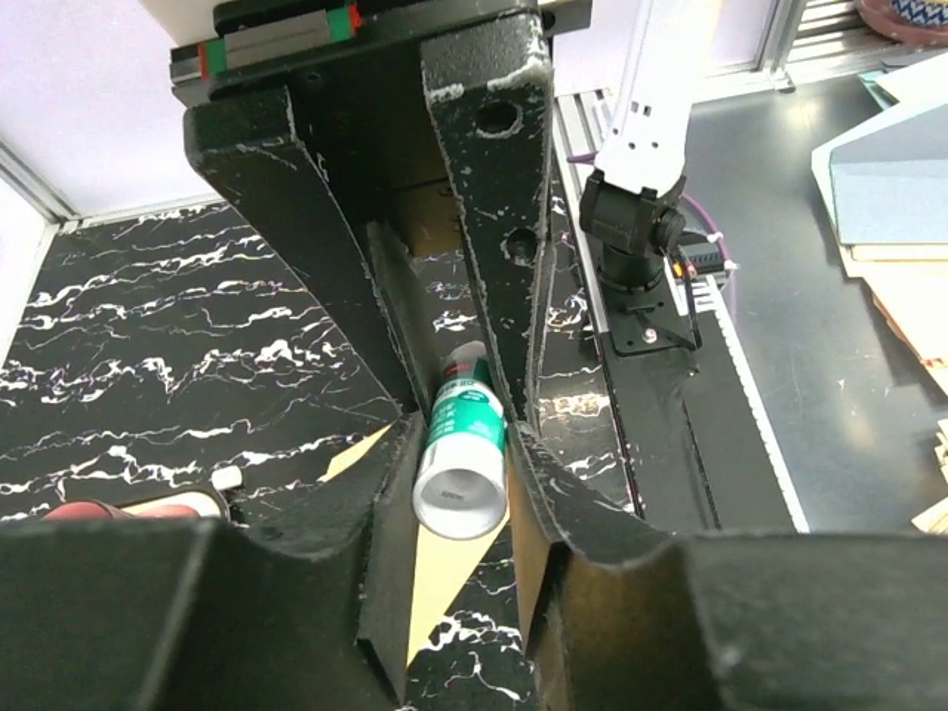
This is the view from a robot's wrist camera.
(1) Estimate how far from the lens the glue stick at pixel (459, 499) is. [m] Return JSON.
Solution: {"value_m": 0.121}
